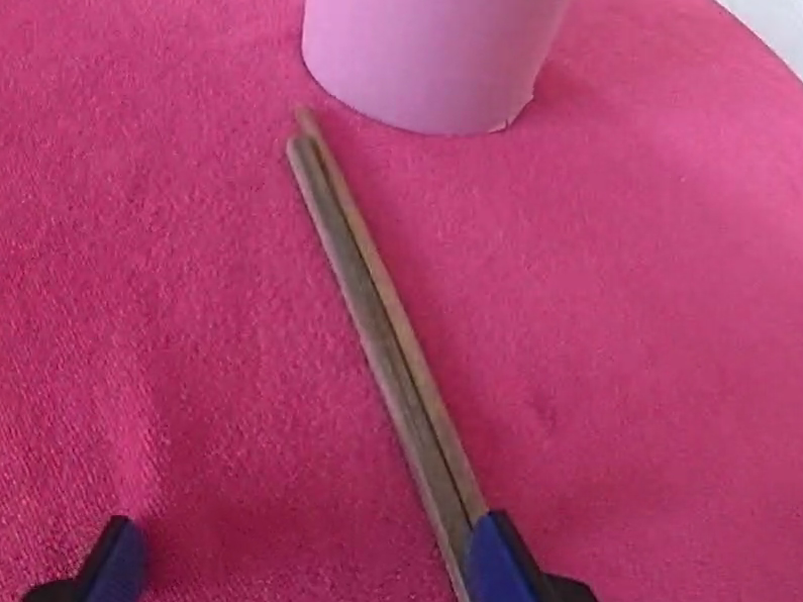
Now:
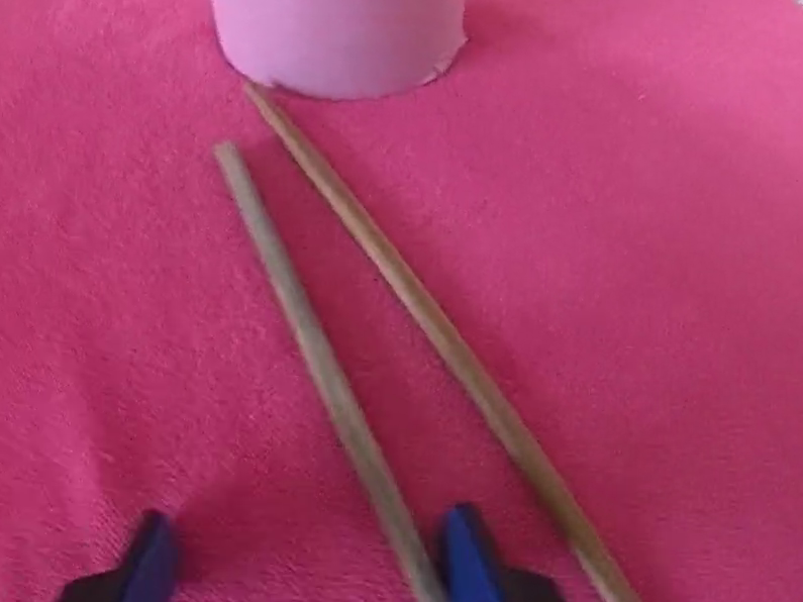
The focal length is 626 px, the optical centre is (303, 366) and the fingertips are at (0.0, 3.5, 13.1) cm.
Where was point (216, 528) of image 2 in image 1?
[268, 526]
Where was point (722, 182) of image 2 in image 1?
[745, 270]
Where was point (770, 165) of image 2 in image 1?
[786, 260]
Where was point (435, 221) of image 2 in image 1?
[496, 262]
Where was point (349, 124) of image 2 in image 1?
[422, 157]
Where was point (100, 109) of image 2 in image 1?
[177, 93]
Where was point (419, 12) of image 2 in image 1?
[507, 65]
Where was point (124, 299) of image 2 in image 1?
[193, 286]
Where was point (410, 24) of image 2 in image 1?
[497, 75]
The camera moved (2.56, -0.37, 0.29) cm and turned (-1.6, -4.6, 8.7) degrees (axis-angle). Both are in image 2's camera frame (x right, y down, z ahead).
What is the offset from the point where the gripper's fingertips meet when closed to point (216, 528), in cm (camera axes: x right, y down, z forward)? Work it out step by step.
Same point in image 1: (268, 526)
Lens distortion: small
Without the rotation = (268, 526) rotated by (1.6, 4.6, -8.7) degrees = (341, 507)
Shift in x = 341 − 216 = 125 px
Pixels from centre = 341 − 303 = 38 px
Depth = (focal length × move right − pixels from centre × move ahead) ÷ shift = (626 × 2.56 − 38 × 0.29) ÷ 125 = (1602.56 − 11.02) ÷ 125 = 1591.54 ÷ 125 = 12.7 cm
Right of the camera = (x − centre x) × depth ÷ focal length = (216 − 303) × 12.7 ÷ 626 = -1.8 cm
Down from the camera = (y − centre y) × depth ÷ focal length = (528 − 366) × 12.7 ÷ 626 = 3.3 cm
From the fingertips = (right, down, depth) − fingertips = (-1.8, 3.3, 12.7) − (0.0, 3.5, 13.1) = (-1.8, -0.2, -0.4) cm
If I closed now, would that point be between the fingertips? yes
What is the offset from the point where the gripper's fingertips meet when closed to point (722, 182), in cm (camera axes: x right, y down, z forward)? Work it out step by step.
Same point in image 1: (745, 270)
Lens distortion: too large to triangulate
Estimated depth ≈ 15.4 cm
Right of the camera ≈ 12.9 cm
Down from the camera ≈ -5.7 cm
From the fingertips = (right, down, depth) − fingertips = (12.9, -5.7, 15.4) − (0.0, 3.5, 13.1) = (12.9, -9.2, 2.3) cm
If I closed now, would that point be between the fingertips? no
